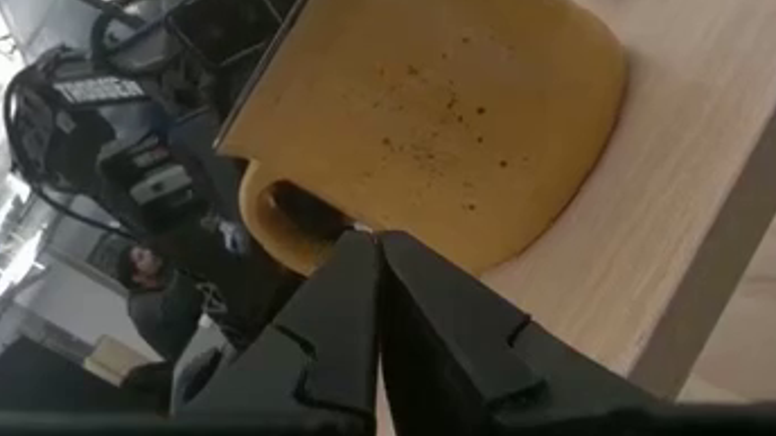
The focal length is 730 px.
[INFO] gripper approach offset of the shelf board seen at <752, 59>: 117 mm
[INFO] the shelf board seen at <752, 59> lateral displacement from the fingertips: right by 124 mm
